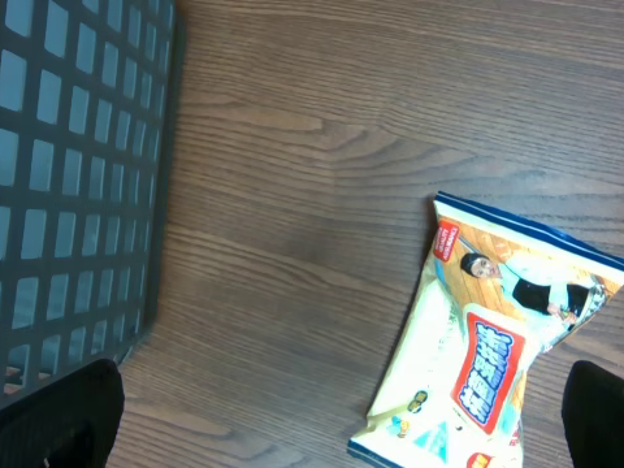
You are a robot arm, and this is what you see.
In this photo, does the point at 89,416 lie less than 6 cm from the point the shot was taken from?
No.
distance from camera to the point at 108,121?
Somewhere near 28.1 cm.
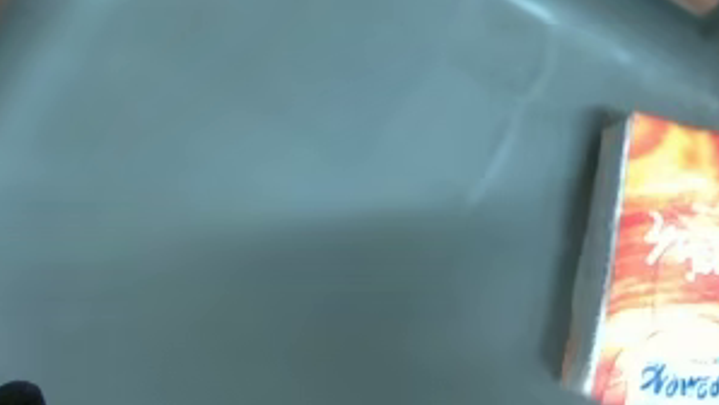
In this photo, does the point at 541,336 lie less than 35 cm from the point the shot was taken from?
Yes.
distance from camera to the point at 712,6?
Somewhere near 20.3 cm.
